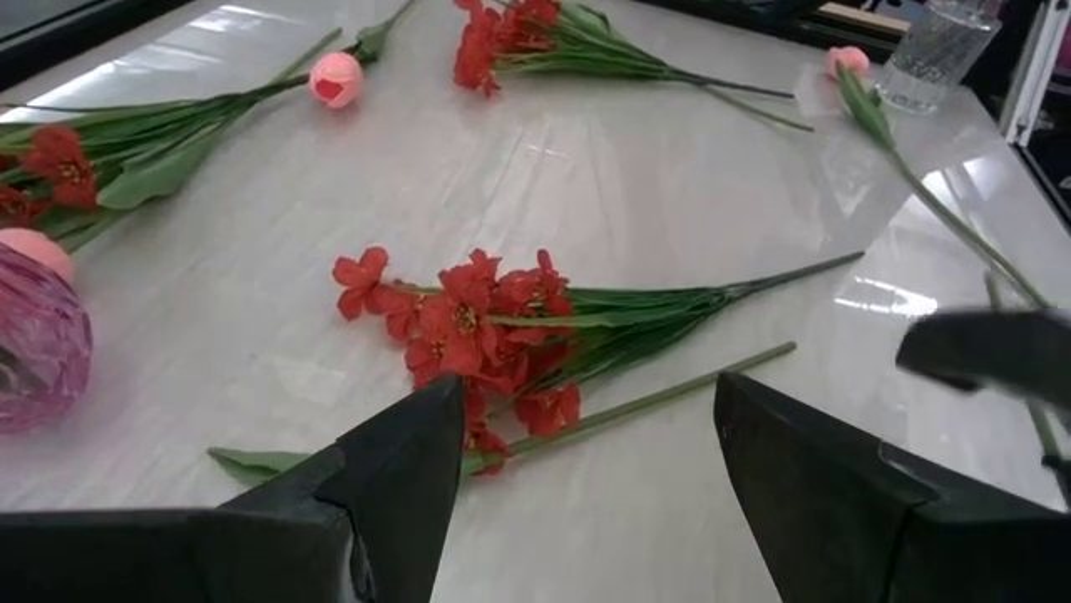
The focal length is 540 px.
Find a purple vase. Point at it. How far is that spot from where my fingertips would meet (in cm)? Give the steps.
Where the fingertips would meet: pixel (591, 401), depth: about 11.0 cm
Purple vase: pixel (46, 334), depth: about 17.6 cm
Forward = object depth - fingertip depth = 17.6 - 11.0 = 6.6 cm
Right of the fingertips: about -17.2 cm
Down from the fingertips: about -1.0 cm
Distance = sqrt(forward^2 + right^2 + down^2) = sqrt(6.6^2 + (-17.2)^2 + (-1.0)^2) = 18.4 cm
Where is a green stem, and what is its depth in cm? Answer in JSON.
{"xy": [477, 461], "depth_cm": 20.7}
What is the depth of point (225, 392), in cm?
21.9
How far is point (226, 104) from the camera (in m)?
0.32
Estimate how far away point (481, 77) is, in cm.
39.7
